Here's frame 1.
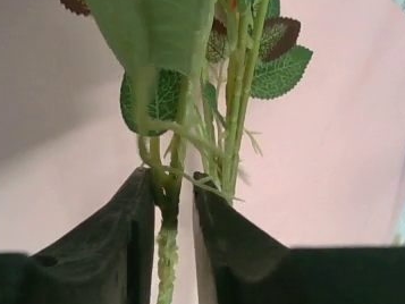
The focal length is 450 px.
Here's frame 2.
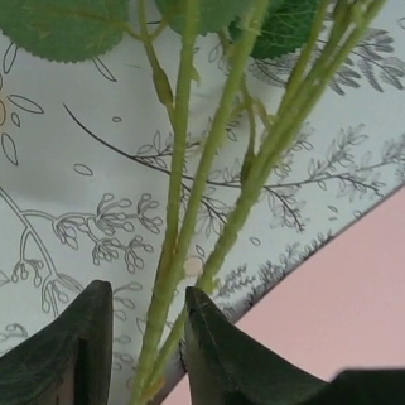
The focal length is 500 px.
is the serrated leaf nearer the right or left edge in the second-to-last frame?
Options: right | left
right

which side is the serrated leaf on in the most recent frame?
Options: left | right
left

